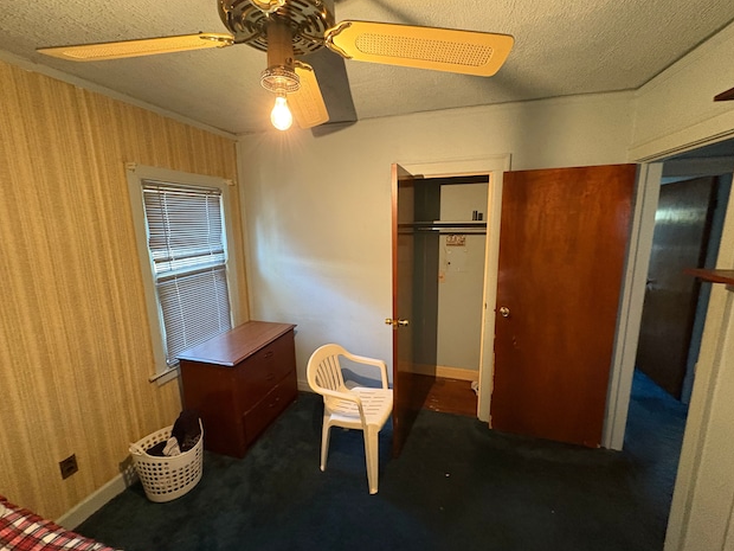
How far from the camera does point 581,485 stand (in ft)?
6.11

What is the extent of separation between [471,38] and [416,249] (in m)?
2.20

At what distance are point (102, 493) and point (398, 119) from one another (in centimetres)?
303

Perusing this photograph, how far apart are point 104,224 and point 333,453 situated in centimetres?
201

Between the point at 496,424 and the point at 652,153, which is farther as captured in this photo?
the point at 496,424

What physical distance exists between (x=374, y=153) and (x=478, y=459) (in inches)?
91.3

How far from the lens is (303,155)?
260 cm

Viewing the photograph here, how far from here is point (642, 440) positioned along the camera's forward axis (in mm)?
2215

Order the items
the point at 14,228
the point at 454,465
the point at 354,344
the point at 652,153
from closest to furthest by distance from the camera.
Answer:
the point at 14,228 < the point at 652,153 < the point at 454,465 < the point at 354,344

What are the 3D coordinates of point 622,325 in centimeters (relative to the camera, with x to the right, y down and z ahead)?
(167, 32, 202)

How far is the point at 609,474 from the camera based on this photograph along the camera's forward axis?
1.93m

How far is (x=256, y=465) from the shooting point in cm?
207

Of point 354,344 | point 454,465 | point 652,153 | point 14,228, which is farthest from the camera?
point 354,344

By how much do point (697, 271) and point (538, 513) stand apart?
4.80ft

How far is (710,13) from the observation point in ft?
3.84

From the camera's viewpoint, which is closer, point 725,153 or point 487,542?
point 487,542

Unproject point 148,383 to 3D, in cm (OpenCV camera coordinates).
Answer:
(-143, 70, 205)

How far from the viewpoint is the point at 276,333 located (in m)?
2.54

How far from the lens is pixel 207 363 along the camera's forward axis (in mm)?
2039

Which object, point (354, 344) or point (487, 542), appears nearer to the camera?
point (487, 542)

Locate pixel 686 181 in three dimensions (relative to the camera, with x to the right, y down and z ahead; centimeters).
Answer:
(280, -82, 271)

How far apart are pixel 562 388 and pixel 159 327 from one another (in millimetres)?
2793

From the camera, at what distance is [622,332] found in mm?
2030
